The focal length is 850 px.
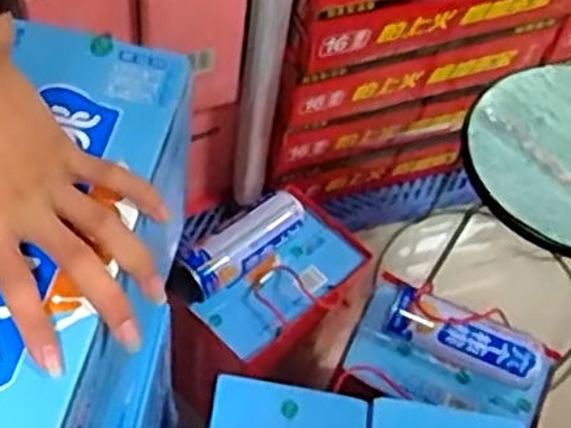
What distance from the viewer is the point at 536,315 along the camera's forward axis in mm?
1548

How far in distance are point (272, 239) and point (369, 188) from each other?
474 millimetres

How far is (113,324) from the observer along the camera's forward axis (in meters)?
0.463

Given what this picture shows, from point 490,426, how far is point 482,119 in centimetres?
45.6

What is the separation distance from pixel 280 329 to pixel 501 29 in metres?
0.534

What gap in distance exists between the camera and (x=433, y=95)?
1.334m

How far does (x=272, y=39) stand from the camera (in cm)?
110.9

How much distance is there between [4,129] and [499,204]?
2.440ft

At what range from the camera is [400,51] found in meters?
1.177

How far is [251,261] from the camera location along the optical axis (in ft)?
3.477

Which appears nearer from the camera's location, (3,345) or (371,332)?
(3,345)

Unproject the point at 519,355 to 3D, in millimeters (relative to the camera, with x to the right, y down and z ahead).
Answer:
(260, 160, 1015)

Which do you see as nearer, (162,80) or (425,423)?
(162,80)

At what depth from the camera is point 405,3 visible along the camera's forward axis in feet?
3.596

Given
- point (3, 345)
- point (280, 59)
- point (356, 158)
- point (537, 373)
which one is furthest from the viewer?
point (356, 158)

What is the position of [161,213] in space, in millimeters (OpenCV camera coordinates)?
(-75, 0, 506)

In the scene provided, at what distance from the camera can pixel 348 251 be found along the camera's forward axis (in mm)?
1112

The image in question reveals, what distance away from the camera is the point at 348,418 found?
77.4 cm

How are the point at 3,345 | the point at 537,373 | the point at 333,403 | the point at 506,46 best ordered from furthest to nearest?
1. the point at 506,46
2. the point at 537,373
3. the point at 333,403
4. the point at 3,345

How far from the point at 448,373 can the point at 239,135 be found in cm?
47.2

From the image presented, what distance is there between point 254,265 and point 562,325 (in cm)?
68.9

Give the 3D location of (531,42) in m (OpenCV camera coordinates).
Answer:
(0.350, -0.250, 1.294)

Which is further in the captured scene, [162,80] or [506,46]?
[506,46]
